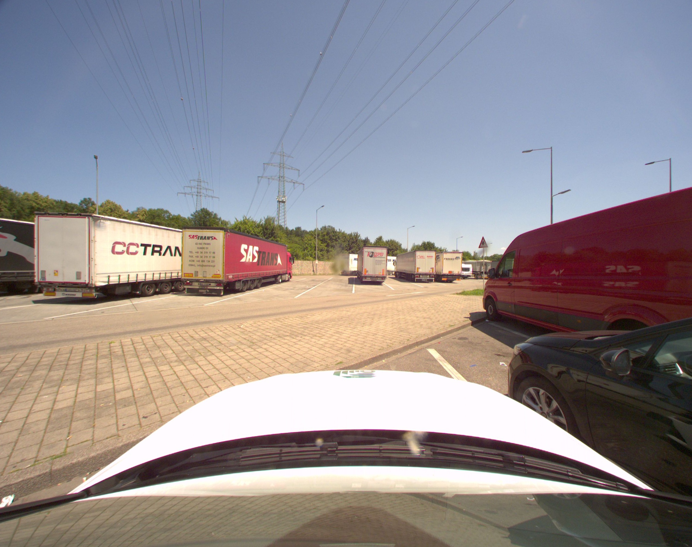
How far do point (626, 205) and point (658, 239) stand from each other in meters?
0.75

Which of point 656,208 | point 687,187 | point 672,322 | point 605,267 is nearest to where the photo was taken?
point 672,322

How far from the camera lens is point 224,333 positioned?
19.5ft

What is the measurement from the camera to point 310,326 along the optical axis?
21.5ft

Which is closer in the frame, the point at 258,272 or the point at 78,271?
the point at 78,271

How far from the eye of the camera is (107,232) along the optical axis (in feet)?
39.7

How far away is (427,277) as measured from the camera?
32.1 meters

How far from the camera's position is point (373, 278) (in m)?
27.1

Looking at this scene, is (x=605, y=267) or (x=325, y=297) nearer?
(x=605, y=267)

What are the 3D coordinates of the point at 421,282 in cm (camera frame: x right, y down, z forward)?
(900, 132, 3288)

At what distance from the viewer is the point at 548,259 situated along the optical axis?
17.9 ft

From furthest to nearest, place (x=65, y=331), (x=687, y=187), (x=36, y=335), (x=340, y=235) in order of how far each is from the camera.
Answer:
(x=340, y=235) > (x=65, y=331) > (x=36, y=335) > (x=687, y=187)

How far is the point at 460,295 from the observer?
14.4 meters

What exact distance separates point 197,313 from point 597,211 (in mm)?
11519

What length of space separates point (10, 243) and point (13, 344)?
13474 mm

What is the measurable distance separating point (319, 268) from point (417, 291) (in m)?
31.7

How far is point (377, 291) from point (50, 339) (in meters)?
17.1

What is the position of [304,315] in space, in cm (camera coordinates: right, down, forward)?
(-143, 133, 797)

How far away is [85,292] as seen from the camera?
11797 mm

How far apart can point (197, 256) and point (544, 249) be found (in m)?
16.2

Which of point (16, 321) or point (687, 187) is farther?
point (16, 321)

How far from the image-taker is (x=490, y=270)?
7.77 meters

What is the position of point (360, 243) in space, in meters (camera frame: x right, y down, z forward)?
(2.15, -6.75, 61.29)
